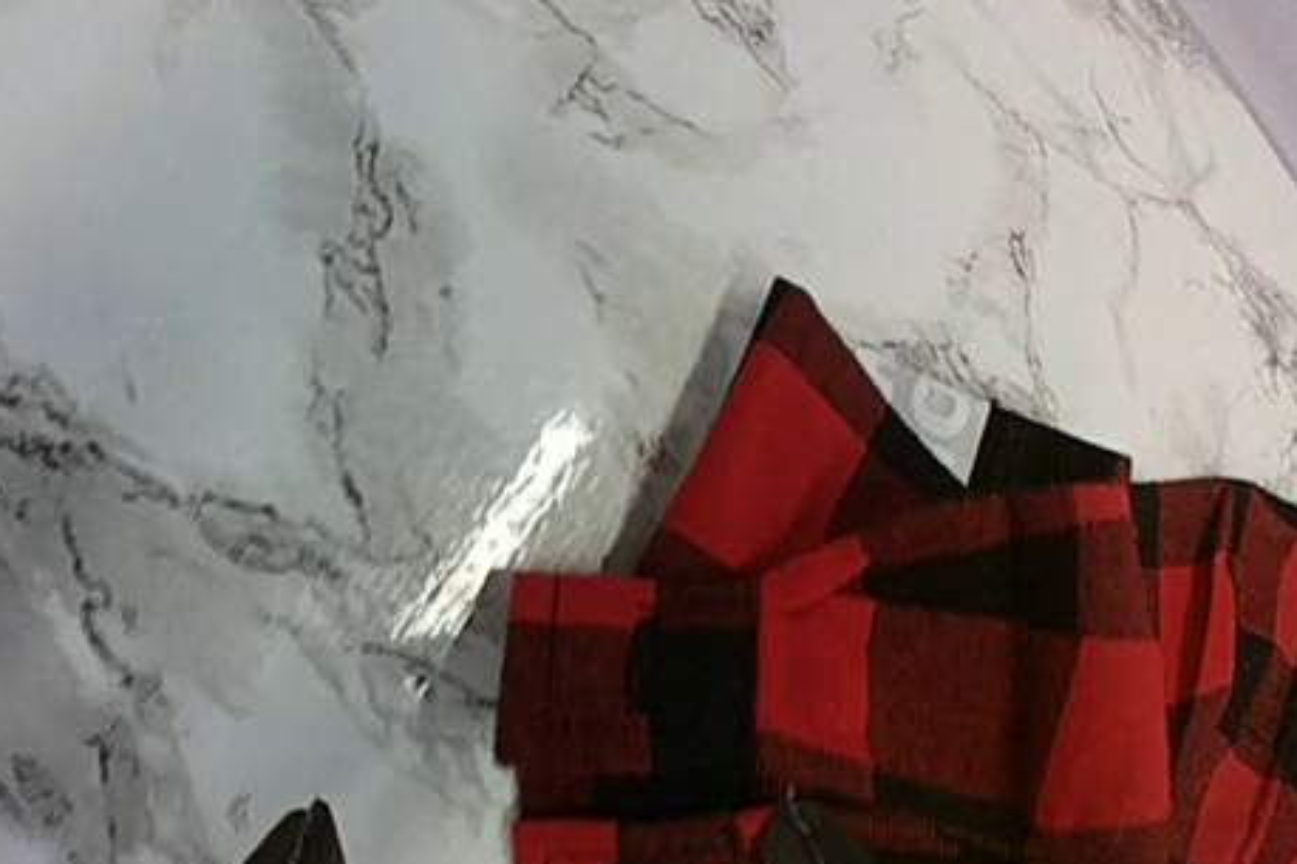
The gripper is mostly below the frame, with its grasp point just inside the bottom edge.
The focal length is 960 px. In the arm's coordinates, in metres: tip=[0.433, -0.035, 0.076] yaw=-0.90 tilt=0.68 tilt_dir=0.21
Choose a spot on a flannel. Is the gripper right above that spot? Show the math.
Flannel: at (1117, 715)
Going straight down, the gripper lands at: (422, 727)
Error right in the image ≈ 0.099 m
Error up in the image ≈ -0.001 m
Image right, in the arm's axes = (cos(yaw), sin(yaw)) = (cos(-0.90), sin(-0.90)) = (0.622, -0.783)
Image up, in the arm's axes = (-sin(yaw), cos(yaw)) = (0.783, 0.622)
Move = error right × image right + error up × image up = 0.099 × (0.622, -0.783) + (-0.001) × (0.783, 0.622) = (0.061, -0.078) m
Target = tip + move = (0.433, -0.035) + (0.061, -0.078) = (0.494, -0.113) m
Length of the move = √(0.061² + (-0.078)²) = 0.099 m
Lined up (within 0.02 m)? 0.099 ≥ 0.02, so no
